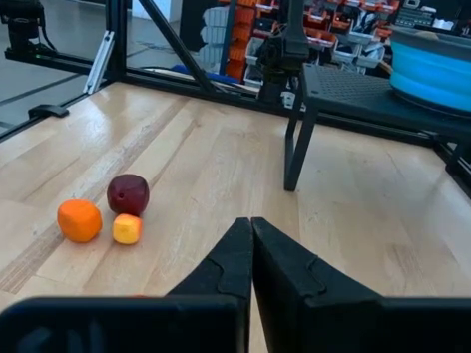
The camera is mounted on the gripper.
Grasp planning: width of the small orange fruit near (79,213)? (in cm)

3.9 cm

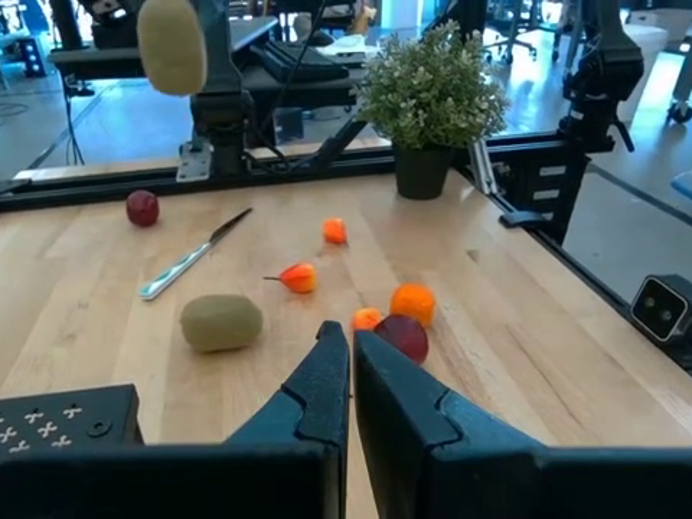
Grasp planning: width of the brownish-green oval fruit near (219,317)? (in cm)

4.7 cm

